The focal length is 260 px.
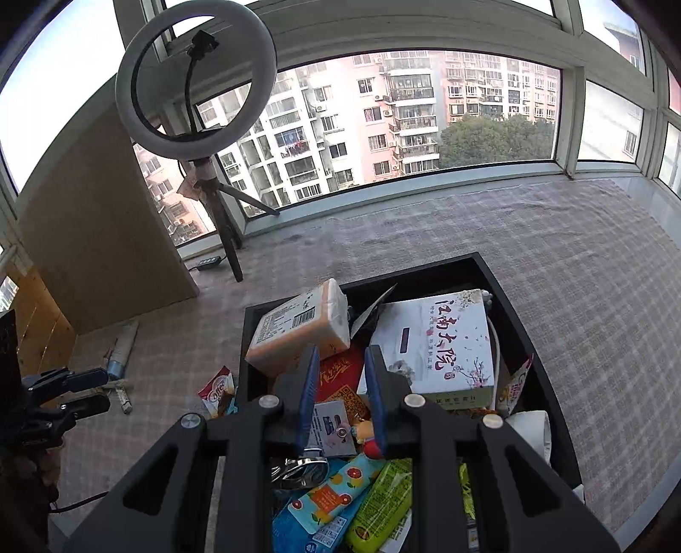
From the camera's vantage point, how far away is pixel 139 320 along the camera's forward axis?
0.450m

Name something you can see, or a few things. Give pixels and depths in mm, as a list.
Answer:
- white box [447,340]: 220 mm

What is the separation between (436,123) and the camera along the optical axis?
444 mm

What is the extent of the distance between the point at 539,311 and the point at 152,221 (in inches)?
24.33

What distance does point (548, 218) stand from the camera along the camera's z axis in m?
0.392

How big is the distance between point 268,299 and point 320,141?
0.316m

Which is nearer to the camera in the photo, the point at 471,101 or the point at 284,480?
the point at 284,480

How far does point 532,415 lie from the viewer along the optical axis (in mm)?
163

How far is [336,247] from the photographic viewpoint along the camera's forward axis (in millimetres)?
451

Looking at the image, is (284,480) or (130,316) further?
(130,316)

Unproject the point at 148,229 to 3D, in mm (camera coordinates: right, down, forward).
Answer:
(-340, -95, 361)

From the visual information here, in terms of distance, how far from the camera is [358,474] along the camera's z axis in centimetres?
18.1

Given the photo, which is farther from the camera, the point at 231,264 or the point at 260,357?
the point at 231,264

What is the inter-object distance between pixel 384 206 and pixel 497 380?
0.390 m

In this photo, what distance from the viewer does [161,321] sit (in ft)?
1.409

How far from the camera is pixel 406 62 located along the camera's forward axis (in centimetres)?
34.7

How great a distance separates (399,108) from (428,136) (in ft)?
0.296

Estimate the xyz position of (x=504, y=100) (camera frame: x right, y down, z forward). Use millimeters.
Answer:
(366, -412, 394)
